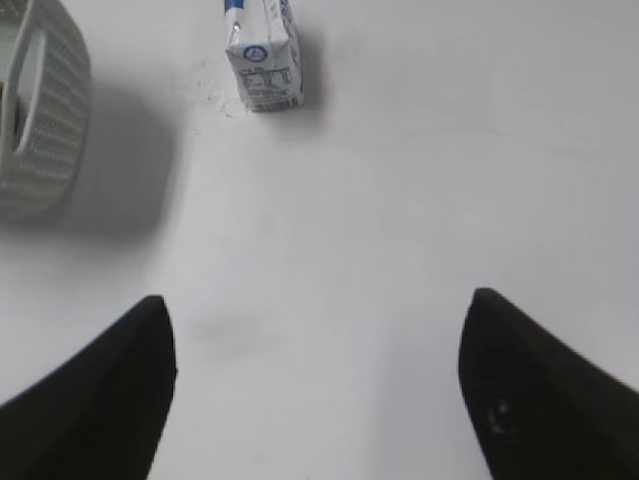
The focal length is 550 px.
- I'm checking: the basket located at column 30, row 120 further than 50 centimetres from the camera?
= No.
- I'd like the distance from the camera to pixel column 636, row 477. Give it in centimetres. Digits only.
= 6.2
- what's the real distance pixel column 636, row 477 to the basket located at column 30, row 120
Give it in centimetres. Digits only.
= 32.1
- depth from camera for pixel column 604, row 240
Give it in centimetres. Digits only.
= 39.7
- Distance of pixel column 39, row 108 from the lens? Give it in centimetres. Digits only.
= 30.8
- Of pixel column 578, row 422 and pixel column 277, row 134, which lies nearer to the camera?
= pixel column 578, row 422
